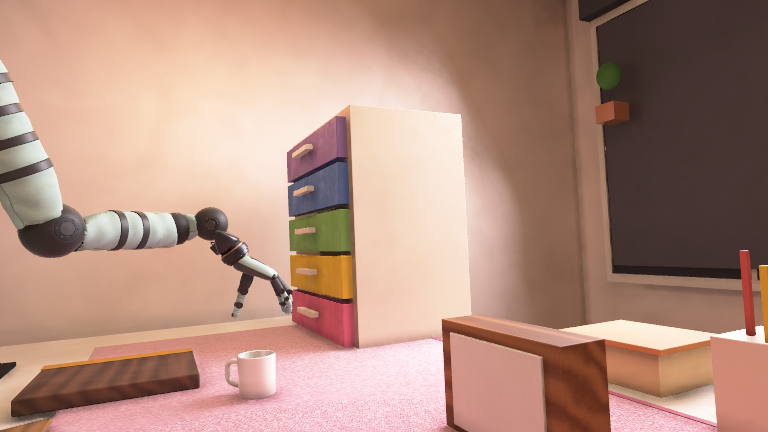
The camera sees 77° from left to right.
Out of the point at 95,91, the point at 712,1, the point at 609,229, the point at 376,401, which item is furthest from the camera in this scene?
the point at 609,229

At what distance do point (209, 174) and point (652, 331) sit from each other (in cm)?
185.5

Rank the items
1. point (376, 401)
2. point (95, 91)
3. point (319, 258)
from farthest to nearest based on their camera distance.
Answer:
point (95, 91)
point (319, 258)
point (376, 401)

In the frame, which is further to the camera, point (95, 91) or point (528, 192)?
point (528, 192)

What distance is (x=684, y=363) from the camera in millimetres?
963

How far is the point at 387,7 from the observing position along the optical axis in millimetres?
2668

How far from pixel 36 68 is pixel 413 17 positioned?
1.838m

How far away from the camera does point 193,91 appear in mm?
2201

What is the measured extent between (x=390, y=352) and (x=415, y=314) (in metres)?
0.187

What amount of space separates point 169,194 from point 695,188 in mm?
2522

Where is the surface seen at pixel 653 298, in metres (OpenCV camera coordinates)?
(1.525, 0.467, 2.727)

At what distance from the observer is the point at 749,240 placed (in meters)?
2.194

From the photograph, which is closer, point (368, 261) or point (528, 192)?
point (368, 261)

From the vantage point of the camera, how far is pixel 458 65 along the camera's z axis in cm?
285.0

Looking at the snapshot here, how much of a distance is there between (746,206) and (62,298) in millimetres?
2985

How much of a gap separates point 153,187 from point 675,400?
6.621 feet

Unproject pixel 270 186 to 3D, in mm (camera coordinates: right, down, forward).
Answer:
(-548, -142, 2324)

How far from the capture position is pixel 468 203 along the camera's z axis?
2.816 metres

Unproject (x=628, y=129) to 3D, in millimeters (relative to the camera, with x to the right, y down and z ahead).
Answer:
(1392, -493, 2743)

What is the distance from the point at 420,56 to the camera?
107.87 inches

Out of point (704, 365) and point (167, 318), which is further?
point (167, 318)

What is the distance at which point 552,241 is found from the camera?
121.10 inches

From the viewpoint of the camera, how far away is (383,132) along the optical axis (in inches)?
59.68
